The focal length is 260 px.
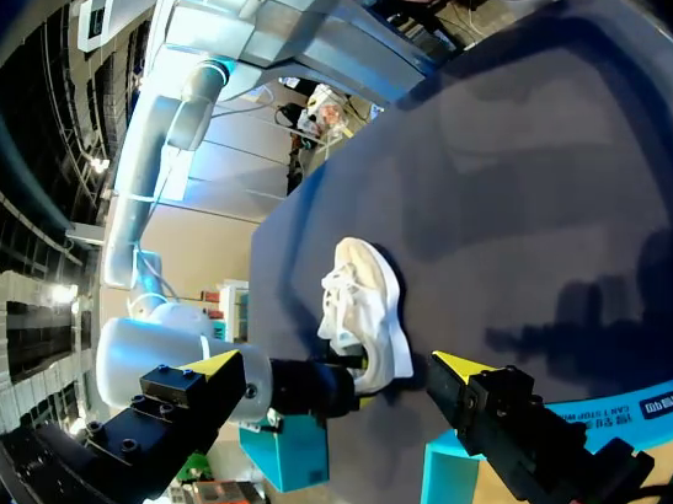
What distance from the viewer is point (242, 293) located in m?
1.984

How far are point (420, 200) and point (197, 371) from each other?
44.9 cm

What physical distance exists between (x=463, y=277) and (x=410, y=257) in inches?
4.51

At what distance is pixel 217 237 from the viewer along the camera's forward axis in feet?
7.249

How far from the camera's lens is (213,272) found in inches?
84.29

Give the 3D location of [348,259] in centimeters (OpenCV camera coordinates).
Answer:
(2.3, 1.5, 47.8)

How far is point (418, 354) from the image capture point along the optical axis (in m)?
0.397

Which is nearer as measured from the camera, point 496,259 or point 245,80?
point 496,259

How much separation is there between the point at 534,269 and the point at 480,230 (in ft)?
0.346

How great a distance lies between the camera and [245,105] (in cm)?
262.6

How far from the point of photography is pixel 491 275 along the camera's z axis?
12.62 inches

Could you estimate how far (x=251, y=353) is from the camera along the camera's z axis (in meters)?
0.258

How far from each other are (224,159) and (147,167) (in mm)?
2161

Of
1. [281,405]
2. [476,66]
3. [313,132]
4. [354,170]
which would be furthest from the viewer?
[313,132]

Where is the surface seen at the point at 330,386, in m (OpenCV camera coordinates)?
(-0.007, 0.151, 0.265)

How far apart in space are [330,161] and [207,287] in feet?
6.042

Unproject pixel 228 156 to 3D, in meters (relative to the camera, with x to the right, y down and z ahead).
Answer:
(-1.111, -0.986, 2.389)

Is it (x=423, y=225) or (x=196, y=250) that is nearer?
(x=423, y=225)

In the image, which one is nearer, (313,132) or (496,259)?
(496,259)

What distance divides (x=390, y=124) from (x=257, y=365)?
1.825ft

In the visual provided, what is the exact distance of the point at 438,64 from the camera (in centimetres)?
77.1

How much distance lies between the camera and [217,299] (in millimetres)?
2046

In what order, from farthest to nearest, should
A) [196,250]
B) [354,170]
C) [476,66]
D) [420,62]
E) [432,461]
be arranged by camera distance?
1. [196,250]
2. [420,62]
3. [354,170]
4. [476,66]
5. [432,461]
